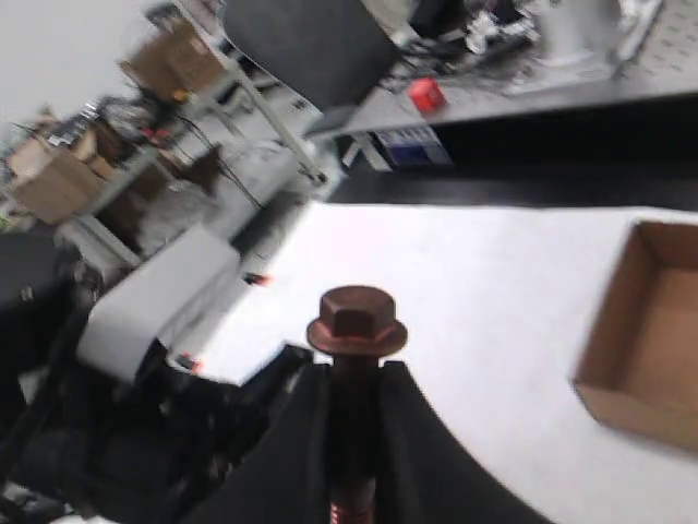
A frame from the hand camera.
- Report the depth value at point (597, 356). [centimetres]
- roughly 35.0 cm
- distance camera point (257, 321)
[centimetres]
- roughly 55.8 cm
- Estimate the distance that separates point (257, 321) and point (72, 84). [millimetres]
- roughly 2485 mm
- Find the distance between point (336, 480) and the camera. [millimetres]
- roughly 103 mm
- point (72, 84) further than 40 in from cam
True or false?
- true
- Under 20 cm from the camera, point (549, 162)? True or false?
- false
